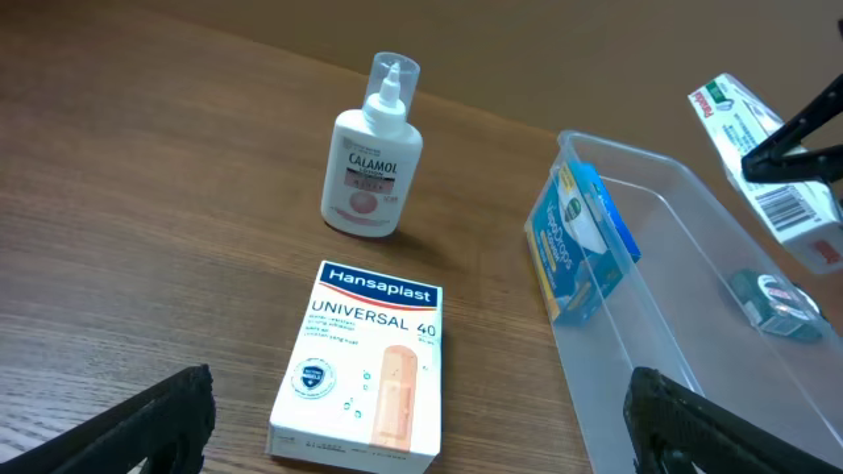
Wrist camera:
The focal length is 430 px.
How far should the jaws open to grab the small Calamol bottle located at (x=376, y=142)?
It's about 6 cm across.
how long the small Calamol bottle located at (x=376, y=142) in real life
About 14 cm, I think.
I'd like to know which is nearer the camera: the white Hansaplast box located at (x=356, y=419) or the container located at (x=639, y=333).
The white Hansaplast box is closer to the camera.
How far is the small Calamol bottle located at (x=376, y=142) from where the picture was taken?
Depth: 29 cm.
